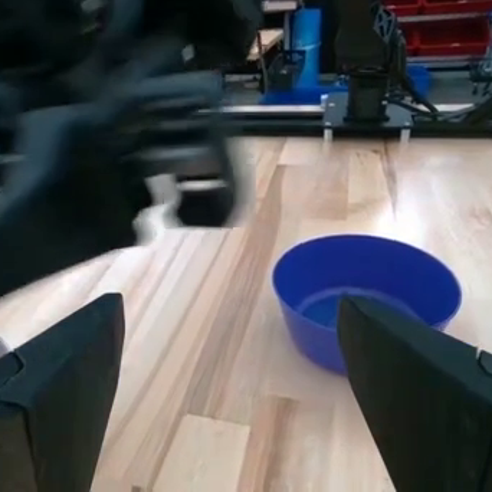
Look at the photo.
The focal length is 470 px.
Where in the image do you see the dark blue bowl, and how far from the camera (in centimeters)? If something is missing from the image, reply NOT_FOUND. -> <360, 262>, 36.0 centimeters
